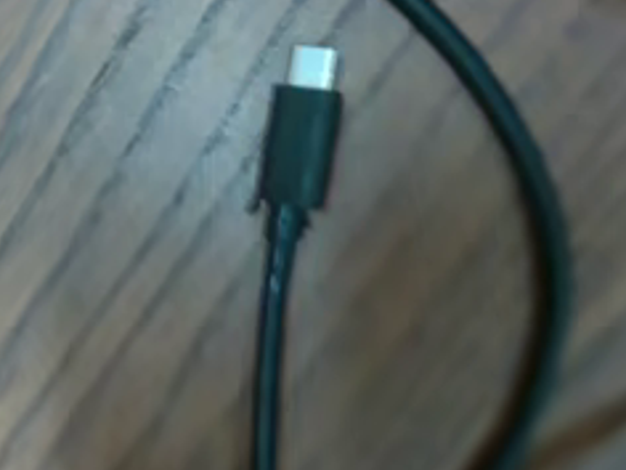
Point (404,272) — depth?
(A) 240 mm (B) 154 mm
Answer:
(B)
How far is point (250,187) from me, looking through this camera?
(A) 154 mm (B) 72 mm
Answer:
(A)
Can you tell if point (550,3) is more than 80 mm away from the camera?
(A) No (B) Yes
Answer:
(B)
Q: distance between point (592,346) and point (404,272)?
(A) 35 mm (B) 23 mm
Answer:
(A)
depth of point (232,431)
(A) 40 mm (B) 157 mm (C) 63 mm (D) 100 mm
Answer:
(B)
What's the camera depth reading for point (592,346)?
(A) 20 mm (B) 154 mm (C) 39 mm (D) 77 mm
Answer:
(B)
